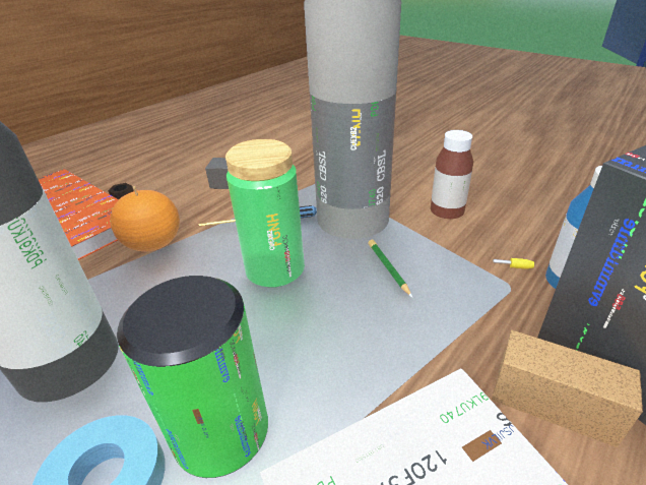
Quick one: depth of the can located at 197,372? A rough figure will do. Reply in plain English.
Seen from the camera, the can located at 197,372 lies at a depth of 0.22 m.
How far does the camera sit from the surface at 521,225? A rough figure will do. Reply in plain English.
Looking through the camera, the surface at 521,225 is about 0.50 m away.
Depth of the surface at 312,176 from the viewer? A rough figure will do. Reply in plain English.
Judging by eye, the surface at 312,176 is 0.62 m from the camera.
Out of the surface at 291,91 and the pencil located at 389,266, which is closer in? Reply in plain English.
Of the surface at 291,91 and the pencil located at 389,266, the camera is closer to the pencil located at 389,266.
Estimate, in the real 3D scene, the distance from the pencil located at 389,266 to the can located at 197,372. A rough figure will do. Reply in plain English.
Going straight from the pencil located at 389,266 to the can located at 197,372 covers 0.26 m.
Distance of the bottle located at 452,176 from the lens? A rough figure will do. Reply in plain English.
The camera is separated from the bottle located at 452,176 by 0.48 m.
Estimate depth: the surface at 25,235. A rough figure will do. Reply in plain English.
The distance from the camera to the surface at 25,235 is 0.27 m.
